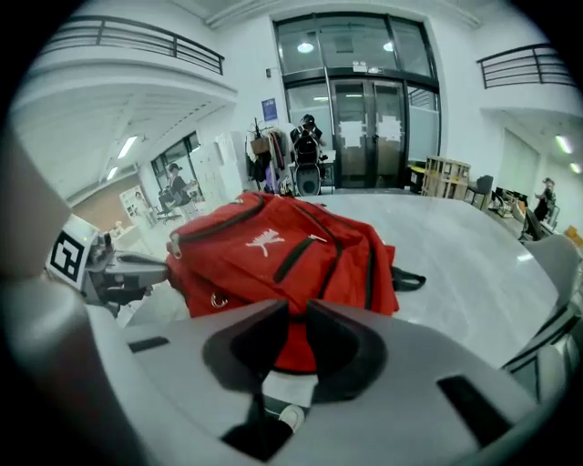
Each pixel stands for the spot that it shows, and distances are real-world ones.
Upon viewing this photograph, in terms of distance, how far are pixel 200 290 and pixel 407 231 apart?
0.51 metres

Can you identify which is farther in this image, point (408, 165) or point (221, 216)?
point (408, 165)

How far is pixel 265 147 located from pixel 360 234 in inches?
102.03

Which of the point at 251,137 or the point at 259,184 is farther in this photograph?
the point at 259,184

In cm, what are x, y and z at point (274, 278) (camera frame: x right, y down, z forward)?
(-3.1, 6.5, 18.8)

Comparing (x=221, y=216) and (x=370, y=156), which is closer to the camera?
(x=221, y=216)

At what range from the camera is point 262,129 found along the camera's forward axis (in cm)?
226.6

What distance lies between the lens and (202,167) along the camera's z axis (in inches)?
108.17

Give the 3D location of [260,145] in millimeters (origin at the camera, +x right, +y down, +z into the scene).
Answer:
(-663, -1578, 2199)

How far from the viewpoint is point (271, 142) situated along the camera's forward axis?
2241 millimetres

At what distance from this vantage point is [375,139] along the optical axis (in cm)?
239.8

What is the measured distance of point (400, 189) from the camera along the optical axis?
8.954 feet

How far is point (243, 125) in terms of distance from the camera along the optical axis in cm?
242.5

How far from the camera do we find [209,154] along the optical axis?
2.55m

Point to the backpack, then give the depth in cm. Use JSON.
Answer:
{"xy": [282, 255], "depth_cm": 21.3}

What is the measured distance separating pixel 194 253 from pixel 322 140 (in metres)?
1.93

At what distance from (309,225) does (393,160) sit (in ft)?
11.49

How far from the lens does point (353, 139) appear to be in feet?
8.29
